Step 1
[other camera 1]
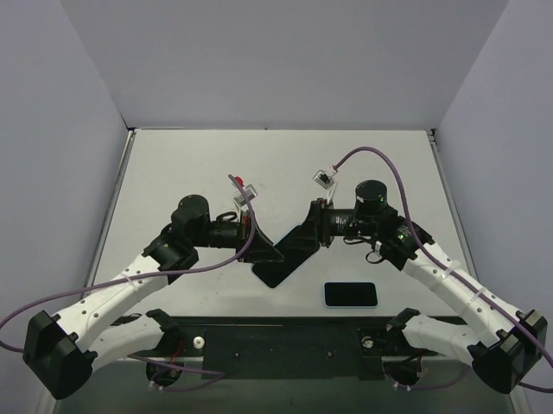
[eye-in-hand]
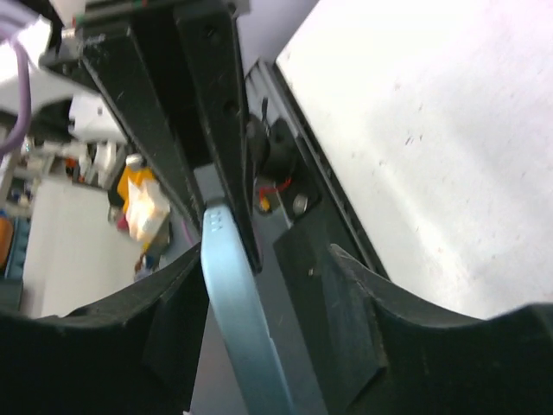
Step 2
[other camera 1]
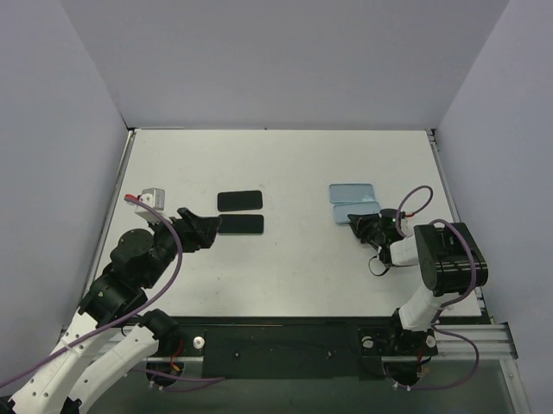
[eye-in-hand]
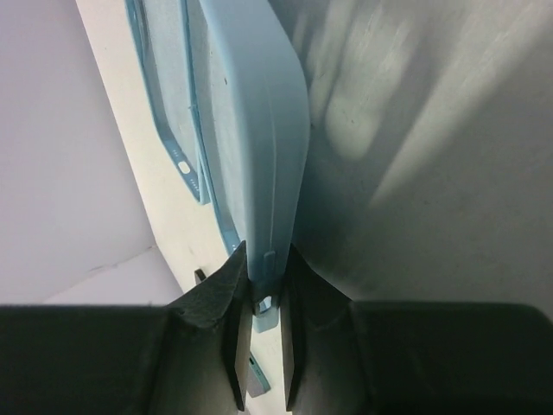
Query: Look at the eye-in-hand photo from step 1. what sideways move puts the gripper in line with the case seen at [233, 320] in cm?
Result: left 0.8 cm
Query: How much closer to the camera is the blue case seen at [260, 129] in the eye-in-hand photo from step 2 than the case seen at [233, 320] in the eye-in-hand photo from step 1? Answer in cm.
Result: 2.2 cm
